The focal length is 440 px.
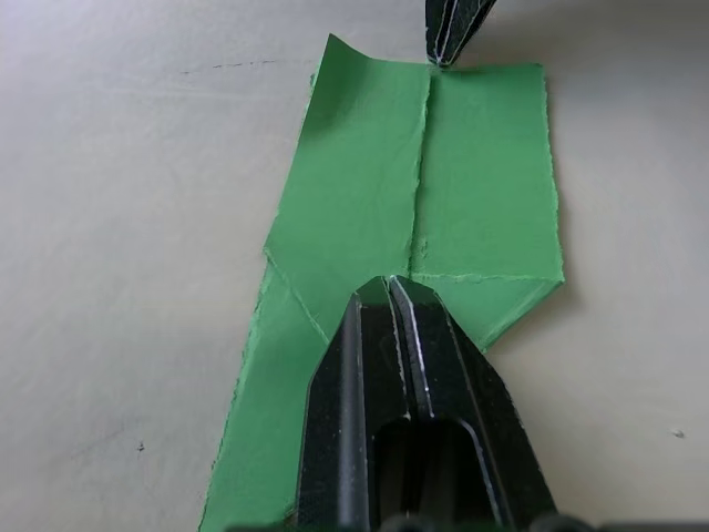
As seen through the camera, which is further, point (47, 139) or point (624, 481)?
point (47, 139)

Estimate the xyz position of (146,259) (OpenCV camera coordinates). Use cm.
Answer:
(-5.5, -0.1, 11.6)

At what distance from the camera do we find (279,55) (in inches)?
5.87

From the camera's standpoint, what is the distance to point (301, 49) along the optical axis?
0.490ft

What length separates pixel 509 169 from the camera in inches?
4.70

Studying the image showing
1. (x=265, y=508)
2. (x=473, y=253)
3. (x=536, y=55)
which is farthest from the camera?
(x=536, y=55)

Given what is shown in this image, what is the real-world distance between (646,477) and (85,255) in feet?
0.471

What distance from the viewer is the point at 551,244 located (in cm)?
10.8

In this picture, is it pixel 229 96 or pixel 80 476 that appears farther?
pixel 229 96

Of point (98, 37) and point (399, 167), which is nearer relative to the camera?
point (399, 167)

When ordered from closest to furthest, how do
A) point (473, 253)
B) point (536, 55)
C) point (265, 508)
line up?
point (265, 508) → point (473, 253) → point (536, 55)

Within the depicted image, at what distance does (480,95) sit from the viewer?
0.431 ft

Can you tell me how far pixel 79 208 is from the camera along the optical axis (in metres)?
0.125

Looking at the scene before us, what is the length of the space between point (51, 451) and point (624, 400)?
12.5cm

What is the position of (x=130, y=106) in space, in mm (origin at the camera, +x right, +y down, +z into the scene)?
(-74, -52, 142)

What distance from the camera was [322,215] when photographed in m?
0.116

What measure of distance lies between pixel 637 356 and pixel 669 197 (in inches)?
1.77

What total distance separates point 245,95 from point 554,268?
0.354 ft

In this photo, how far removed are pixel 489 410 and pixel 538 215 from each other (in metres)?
0.067

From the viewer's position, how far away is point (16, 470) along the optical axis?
3.63 inches

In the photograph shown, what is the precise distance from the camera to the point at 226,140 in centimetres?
13.4

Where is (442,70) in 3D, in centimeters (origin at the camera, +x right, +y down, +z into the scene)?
(2.8, -6.1, 13.7)

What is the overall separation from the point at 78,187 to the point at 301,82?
7.6 cm
